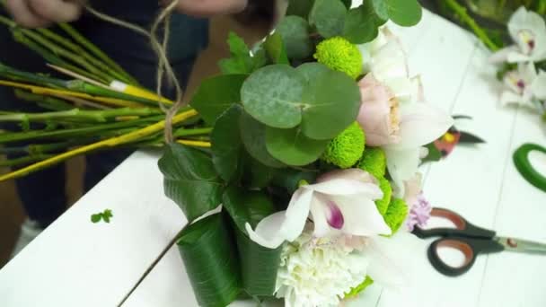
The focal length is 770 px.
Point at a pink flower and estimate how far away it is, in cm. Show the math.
Pixel: (378, 112)
Edge pixels: (370, 74), (384, 144)
Size in the image = √((384 - 370)² + (144 - 74)²) = 71 px
Real size ≈ 4.9 cm
Distance from the camera = focal length · real size / size in the image = 770 · 4.9 / 71 = 53.1 cm
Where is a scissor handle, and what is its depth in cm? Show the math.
Pixel: (453, 232)
Edge pixels: (416, 226), (495, 232)
Size in the image = √((495 - 416)² + (232 - 226)²) = 79 px
Real size ≈ 7.0 cm
Distance from the camera = focal length · real size / size in the image = 770 · 7.0 / 79 = 68.2 cm
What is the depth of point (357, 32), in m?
0.532
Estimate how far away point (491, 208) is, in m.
0.727
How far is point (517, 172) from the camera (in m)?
0.767
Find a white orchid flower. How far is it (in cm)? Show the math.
Pixel: (401, 112)
Edge pixels: (382, 30), (403, 193)
Size in the image = √((403 - 382)² + (193 - 30)²) = 164 px
Real size ≈ 11.9 cm
Distance from the camera = focal length · real size / size in the image = 770 · 11.9 / 164 = 55.9 cm
